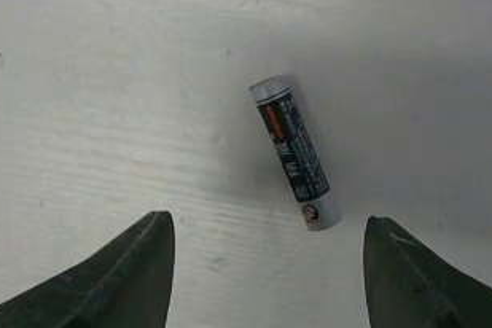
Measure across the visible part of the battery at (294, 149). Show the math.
Physical size ≈ 4.5 cm
Opposite edges: (267, 80), (326, 228)
Size in the image = √((326 − 267)² + (228 − 80)²) = 159 px
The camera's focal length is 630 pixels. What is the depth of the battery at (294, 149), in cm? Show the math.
Depth = focal length × physical size ÷ size in the image = 630 × 4.5 ÷ 159 = 17.8 cm
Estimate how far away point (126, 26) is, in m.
0.167
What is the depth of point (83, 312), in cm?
8.5
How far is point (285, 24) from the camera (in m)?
0.162
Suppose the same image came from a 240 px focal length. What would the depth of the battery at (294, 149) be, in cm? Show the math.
Depth = focal length × physical size ÷ size in the image = 240 × 4.5 ÷ 159 = 6.8 cm
